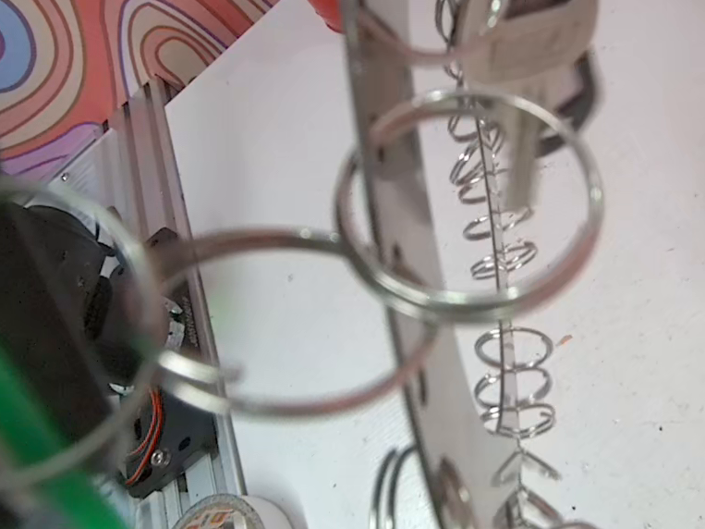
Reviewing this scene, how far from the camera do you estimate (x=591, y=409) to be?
30.0 cm

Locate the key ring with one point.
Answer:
[395,148]

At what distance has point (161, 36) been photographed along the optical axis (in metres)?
0.678

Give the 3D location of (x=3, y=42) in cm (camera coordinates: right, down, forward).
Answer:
(-30.7, -19.1, 64.4)

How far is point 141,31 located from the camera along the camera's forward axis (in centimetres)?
67.2

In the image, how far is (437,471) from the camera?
8.6cm

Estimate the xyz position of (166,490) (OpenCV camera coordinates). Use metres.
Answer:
(-0.116, 0.139, 0.455)

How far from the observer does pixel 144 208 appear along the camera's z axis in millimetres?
609

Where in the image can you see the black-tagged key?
(529, 42)

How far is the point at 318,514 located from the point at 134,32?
1.624 ft

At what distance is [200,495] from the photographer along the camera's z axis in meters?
0.434

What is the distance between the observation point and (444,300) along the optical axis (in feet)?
0.244

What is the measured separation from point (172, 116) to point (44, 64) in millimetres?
126

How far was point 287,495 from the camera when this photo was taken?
0.396 meters
